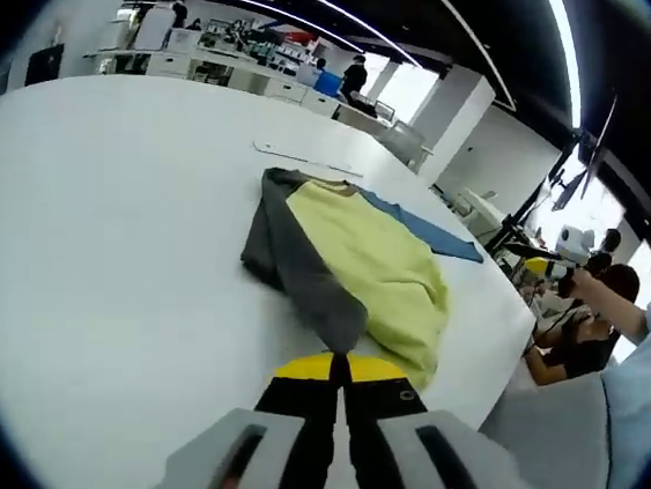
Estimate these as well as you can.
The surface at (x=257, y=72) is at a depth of 177 cm.
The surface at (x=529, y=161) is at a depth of 320 cm.
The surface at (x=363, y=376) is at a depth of 9 cm.
